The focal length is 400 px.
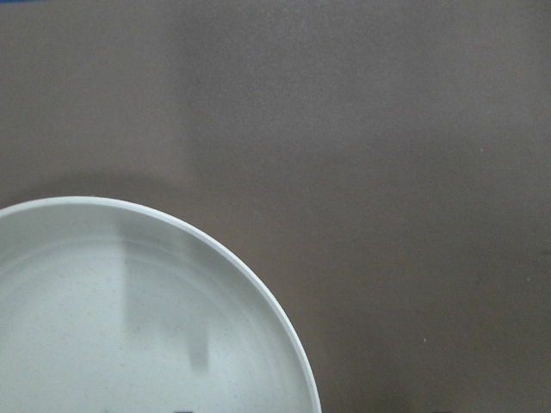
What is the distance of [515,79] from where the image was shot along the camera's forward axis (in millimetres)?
182

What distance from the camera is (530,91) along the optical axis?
0.181 metres

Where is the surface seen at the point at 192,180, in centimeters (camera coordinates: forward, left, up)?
(19.1, 4.0, 1.2)

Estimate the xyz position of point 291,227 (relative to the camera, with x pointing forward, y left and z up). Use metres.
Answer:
(0.188, -0.007, -0.011)

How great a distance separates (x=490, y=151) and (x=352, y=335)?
10.6 centimetres

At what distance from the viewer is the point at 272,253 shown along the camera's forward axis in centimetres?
18.9

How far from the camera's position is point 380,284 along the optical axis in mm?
185

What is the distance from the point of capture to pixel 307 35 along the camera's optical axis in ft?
0.616

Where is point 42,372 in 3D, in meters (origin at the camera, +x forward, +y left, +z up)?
(0.191, 0.113, -0.081)

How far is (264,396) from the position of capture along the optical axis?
183mm

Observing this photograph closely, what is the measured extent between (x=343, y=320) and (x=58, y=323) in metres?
0.136

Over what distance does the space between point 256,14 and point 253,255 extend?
0.115 meters

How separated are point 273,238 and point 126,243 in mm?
68

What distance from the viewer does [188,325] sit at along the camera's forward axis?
0.187 meters

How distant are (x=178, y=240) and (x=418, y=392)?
0.131 m

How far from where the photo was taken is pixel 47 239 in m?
0.182

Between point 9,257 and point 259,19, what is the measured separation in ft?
0.529

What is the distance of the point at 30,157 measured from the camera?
196 millimetres
